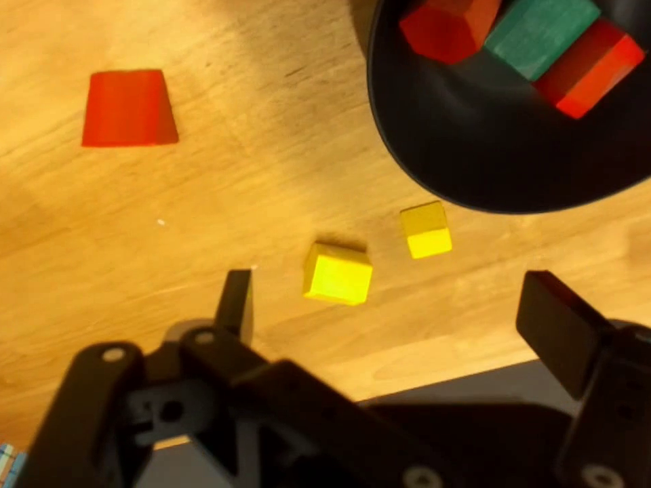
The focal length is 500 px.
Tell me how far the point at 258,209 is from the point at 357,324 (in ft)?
0.48

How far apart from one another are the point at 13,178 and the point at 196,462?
39.1 centimetres

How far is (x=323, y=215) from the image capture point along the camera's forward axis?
346 millimetres

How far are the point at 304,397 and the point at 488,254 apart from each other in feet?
1.03

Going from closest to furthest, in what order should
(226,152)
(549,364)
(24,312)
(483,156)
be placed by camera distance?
(549,364), (483,156), (226,152), (24,312)

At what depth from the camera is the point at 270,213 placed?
0.34 meters

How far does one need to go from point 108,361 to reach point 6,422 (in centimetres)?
55.0

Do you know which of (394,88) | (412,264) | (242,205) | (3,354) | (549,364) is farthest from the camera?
(3,354)

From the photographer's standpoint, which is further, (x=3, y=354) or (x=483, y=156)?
(x=3, y=354)

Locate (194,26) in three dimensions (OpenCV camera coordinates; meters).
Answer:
(-0.069, -0.114, 0.257)

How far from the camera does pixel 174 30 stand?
25.9cm

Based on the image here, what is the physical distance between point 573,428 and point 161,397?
8.1 centimetres

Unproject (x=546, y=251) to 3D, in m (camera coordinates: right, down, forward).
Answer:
(0.162, 0.005, 0.374)

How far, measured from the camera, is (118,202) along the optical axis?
0.33m

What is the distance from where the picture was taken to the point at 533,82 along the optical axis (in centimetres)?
25.7

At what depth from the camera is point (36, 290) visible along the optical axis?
388 millimetres

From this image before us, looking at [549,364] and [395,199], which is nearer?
[549,364]

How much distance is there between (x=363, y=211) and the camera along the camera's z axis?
0.34m

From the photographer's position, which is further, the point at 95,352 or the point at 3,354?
the point at 3,354

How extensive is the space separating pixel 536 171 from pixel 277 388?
232 millimetres

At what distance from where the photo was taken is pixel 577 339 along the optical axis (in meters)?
0.13

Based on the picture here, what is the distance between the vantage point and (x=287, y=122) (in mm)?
296

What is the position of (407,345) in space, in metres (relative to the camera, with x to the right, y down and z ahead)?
(0.073, 0.091, 0.448)
